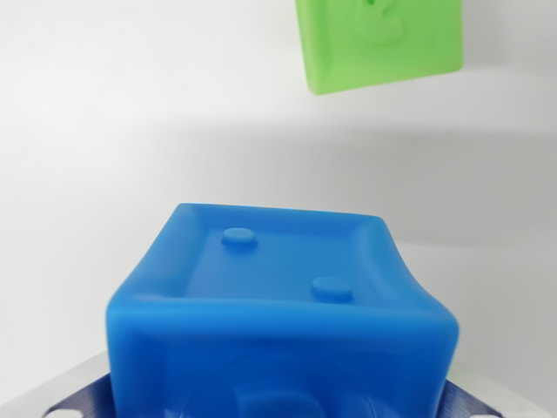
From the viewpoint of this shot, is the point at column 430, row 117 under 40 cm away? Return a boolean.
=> true
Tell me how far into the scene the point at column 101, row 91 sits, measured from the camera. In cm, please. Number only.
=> 21.0
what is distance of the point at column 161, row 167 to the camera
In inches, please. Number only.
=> 8.7
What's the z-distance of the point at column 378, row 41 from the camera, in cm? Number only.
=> 16.1
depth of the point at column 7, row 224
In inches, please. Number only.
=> 9.0
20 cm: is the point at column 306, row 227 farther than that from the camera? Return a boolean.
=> false
